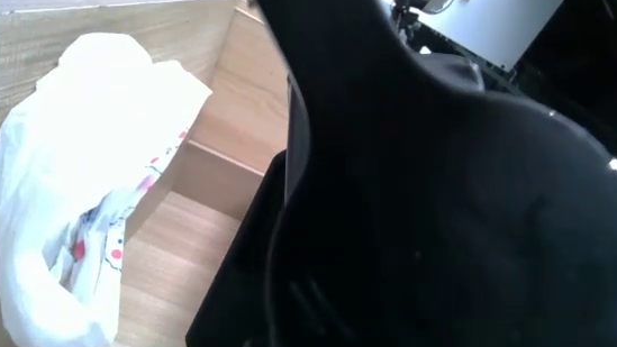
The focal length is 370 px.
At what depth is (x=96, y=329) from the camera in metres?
0.407

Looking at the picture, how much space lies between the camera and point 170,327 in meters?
0.616

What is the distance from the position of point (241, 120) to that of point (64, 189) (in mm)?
560

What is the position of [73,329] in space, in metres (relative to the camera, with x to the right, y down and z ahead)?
(-0.246, 0.165, 0.394)

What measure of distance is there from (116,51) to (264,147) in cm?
51.8

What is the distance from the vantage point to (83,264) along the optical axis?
46.7cm

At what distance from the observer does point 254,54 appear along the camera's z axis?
2.470ft

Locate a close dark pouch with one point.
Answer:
(473,202)

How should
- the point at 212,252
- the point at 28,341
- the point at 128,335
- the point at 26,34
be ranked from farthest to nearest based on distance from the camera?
the point at 212,252, the point at 128,335, the point at 28,341, the point at 26,34

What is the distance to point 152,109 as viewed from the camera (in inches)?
12.37

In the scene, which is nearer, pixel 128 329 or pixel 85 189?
pixel 85 189

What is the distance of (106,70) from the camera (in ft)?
0.997

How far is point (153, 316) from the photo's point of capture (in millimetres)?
623

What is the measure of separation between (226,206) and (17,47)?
64.6 cm

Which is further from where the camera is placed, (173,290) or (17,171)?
(173,290)

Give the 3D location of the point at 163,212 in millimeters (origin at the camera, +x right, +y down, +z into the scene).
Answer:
(-318, 87, 825)

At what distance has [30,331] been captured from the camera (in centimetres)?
34.8

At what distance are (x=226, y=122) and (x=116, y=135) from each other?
54.1 cm
